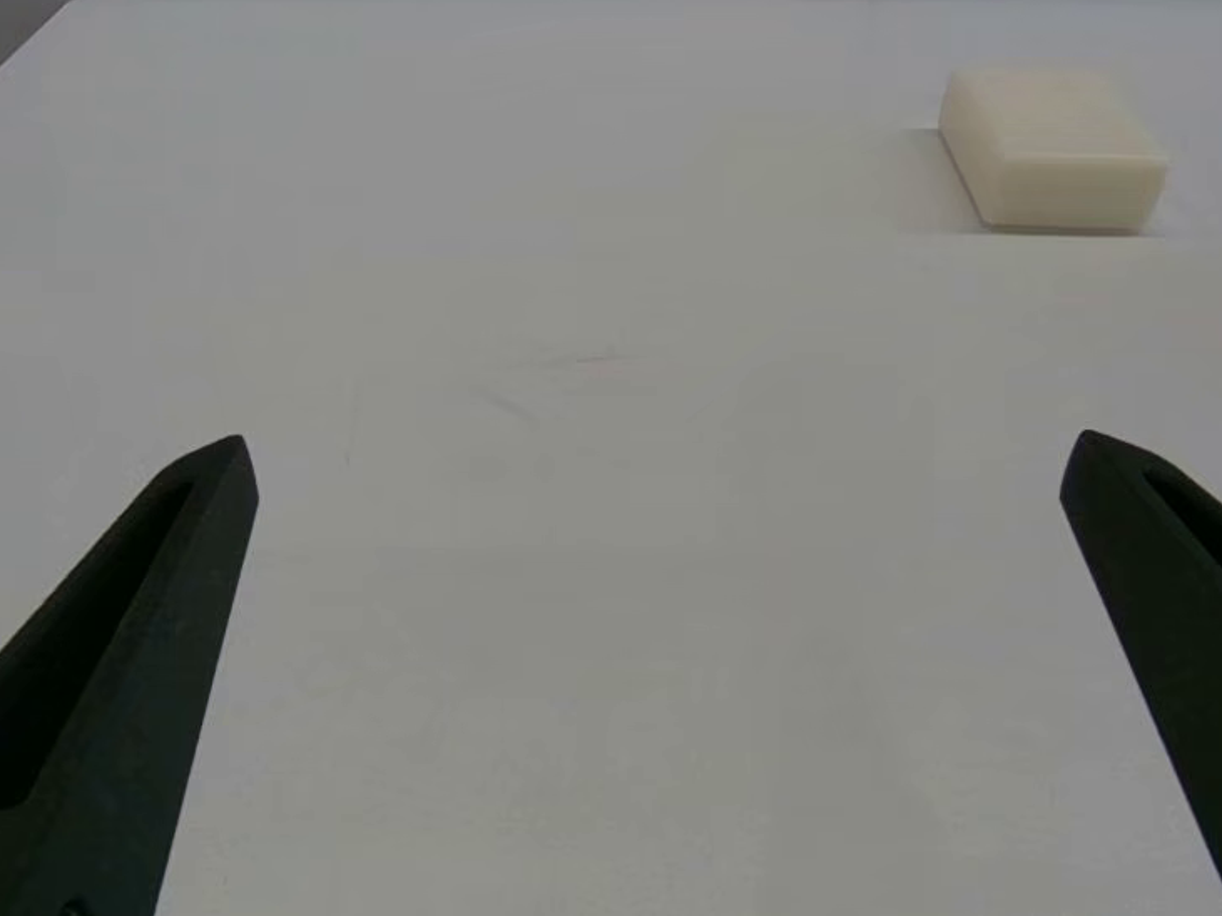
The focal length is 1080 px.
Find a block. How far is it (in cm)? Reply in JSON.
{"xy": [1050, 149], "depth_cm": 37.1}
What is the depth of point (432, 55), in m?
0.50
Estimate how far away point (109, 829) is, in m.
0.08
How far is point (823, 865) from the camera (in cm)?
20.8
